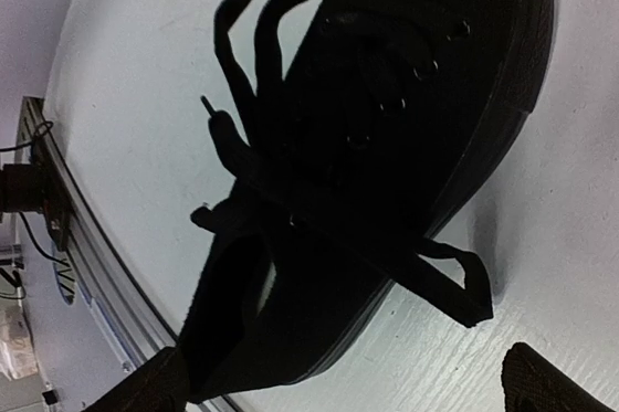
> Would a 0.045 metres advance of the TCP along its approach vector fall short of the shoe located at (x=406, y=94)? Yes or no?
yes
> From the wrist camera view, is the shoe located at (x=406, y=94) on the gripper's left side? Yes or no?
no
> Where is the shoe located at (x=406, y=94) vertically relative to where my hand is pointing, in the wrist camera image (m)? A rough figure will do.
up by 0.06 metres
